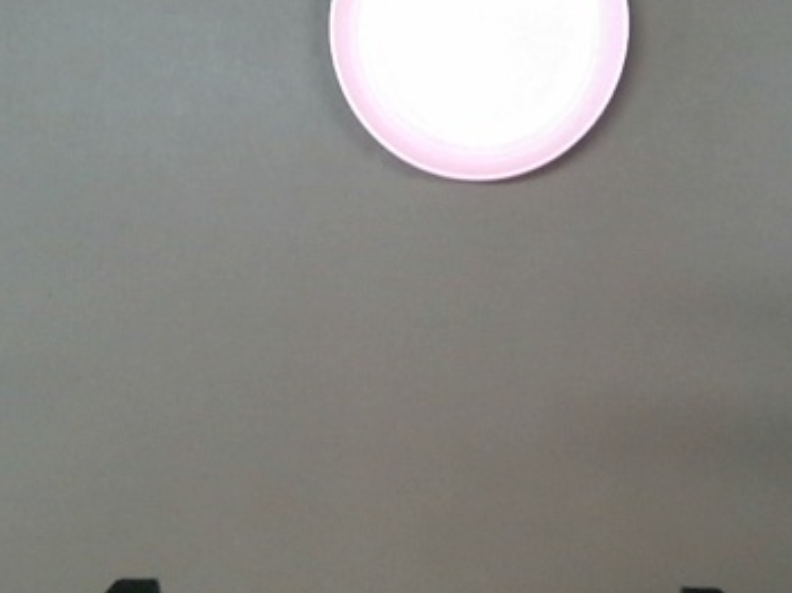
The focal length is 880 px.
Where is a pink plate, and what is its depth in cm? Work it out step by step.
Location: (480, 7)
Opposite edges: (331, 26), (627, 26)
Span in pixels = 627 - 331 = 296 px
Actual span ≈ 19.8 cm
Depth = focal length × actual span / span in pixels = 880 × 19.8 / 296 = 58.9 cm
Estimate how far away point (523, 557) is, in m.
0.66
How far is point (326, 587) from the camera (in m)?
0.67
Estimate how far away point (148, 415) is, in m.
0.66
